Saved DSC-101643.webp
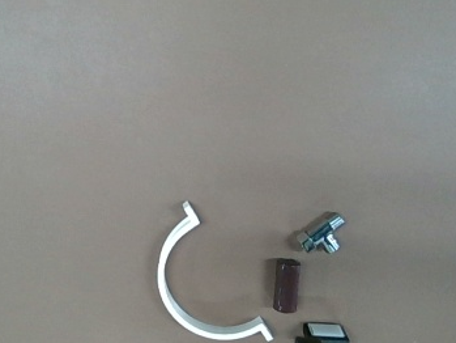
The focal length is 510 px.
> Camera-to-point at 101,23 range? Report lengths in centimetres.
approximately 58.9 cm
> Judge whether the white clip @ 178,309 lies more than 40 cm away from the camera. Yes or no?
yes
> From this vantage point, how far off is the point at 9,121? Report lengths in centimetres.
approximately 59.3 cm
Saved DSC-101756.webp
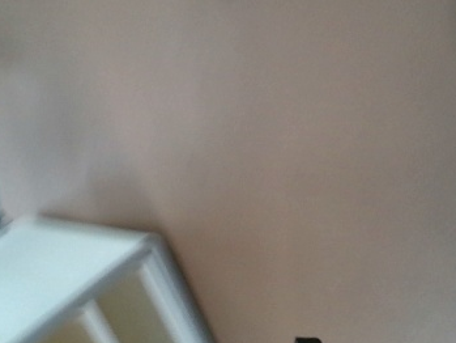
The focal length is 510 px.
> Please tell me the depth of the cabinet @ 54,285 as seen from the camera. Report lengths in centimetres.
approximately 43.5 cm
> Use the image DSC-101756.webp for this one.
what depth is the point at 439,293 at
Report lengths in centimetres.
approximately 27.8 cm
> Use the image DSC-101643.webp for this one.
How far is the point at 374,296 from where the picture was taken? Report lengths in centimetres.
approximately 66.2 cm
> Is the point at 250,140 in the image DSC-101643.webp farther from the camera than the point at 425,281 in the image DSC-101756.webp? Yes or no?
yes
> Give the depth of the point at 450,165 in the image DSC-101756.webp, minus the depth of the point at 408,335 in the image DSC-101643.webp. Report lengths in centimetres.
-43.5 cm
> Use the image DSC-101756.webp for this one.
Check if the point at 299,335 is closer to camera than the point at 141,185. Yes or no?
yes
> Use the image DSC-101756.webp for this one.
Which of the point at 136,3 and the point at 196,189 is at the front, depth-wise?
the point at 136,3
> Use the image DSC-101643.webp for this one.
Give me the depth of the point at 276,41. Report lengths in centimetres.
approximately 61.0 cm
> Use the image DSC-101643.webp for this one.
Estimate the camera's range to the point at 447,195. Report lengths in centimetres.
approximately 65.3 cm
